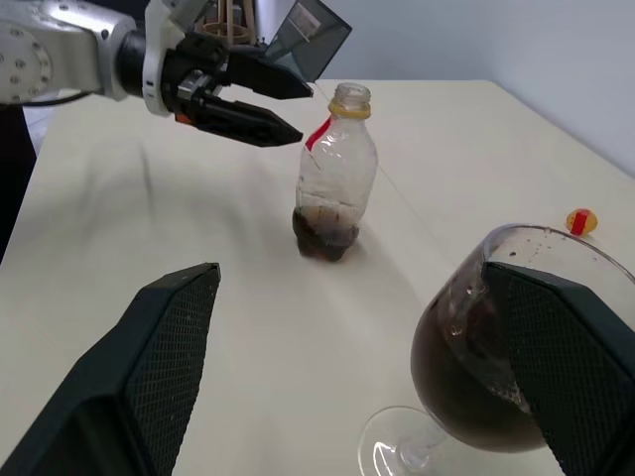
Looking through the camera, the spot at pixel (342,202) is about 32.3 centimeters away.
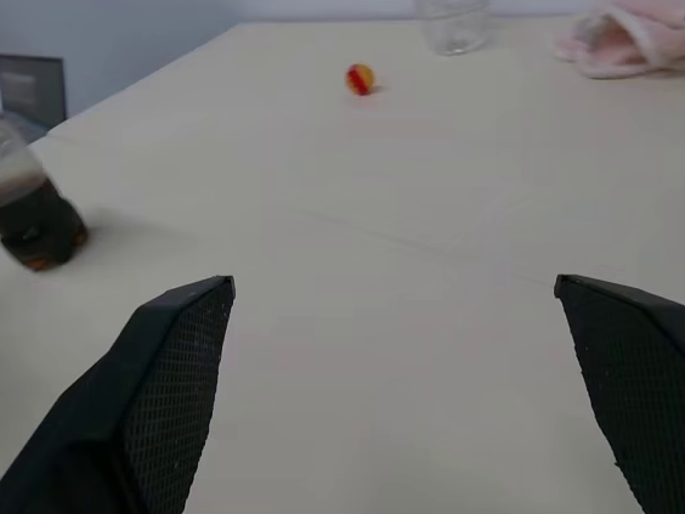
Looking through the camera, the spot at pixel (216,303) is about 9.3 centimeters away.
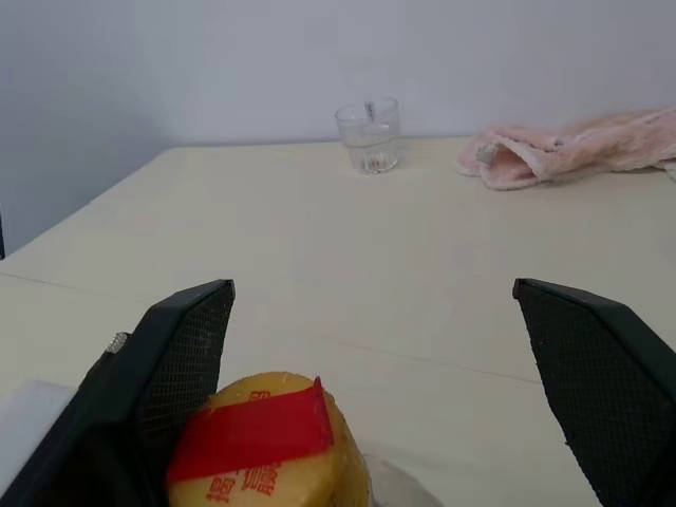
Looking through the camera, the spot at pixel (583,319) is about 7.6 centimeters away.
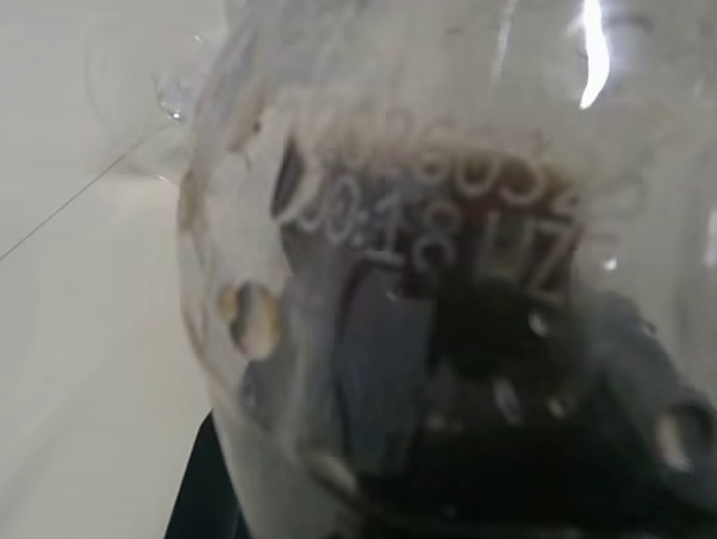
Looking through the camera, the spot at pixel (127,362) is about 18.6 centimeters away.
